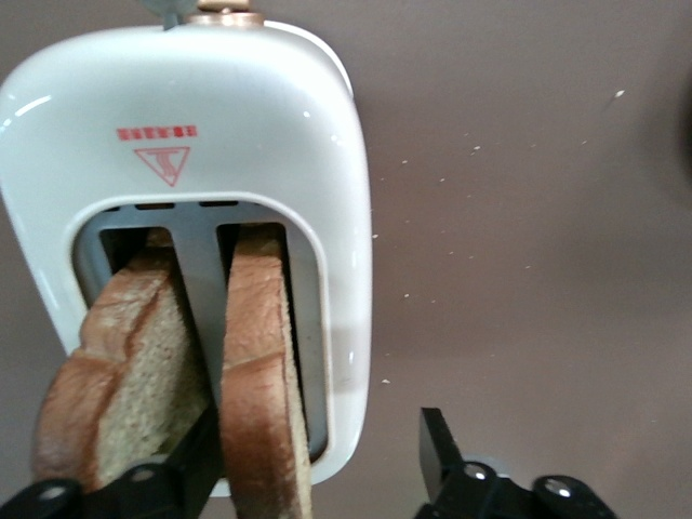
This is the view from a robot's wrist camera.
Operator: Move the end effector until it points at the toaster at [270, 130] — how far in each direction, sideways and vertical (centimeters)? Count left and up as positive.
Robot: (1.4, 10.7)
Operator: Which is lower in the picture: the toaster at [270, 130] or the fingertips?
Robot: the fingertips
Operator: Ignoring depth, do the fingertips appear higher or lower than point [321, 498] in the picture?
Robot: higher
